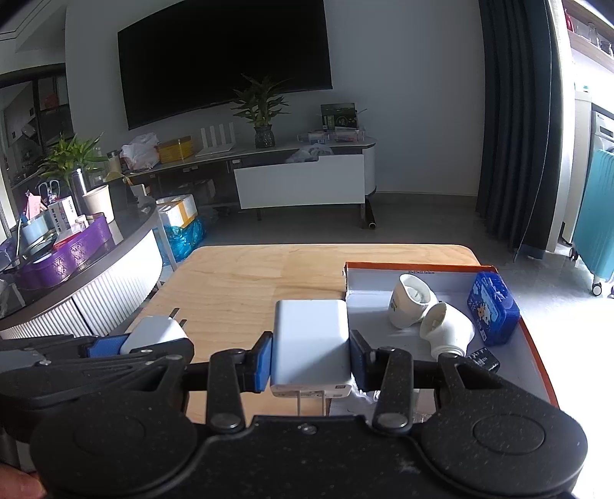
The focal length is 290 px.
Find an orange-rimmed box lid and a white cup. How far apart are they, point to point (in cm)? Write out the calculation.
Orange-rimmed box lid: at (527, 339), depth ≈ 23.8 cm
White cup: at (409, 301), depth ≈ 30.1 cm
Gap across the image ≈ 13.5 cm
Depth gap = 30.1 − 23.8 = 6.3 cm
Straight-line distance = √(gap across the image² + depth gap²) = √(13.5² + 6.3²) = 14.9 cm
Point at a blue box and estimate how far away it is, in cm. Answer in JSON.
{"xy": [493, 309], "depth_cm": 27.8}
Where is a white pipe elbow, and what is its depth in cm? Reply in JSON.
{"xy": [447, 330], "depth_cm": 26.5}
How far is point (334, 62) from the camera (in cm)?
122.8
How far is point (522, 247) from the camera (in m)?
1.046
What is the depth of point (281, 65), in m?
1.214
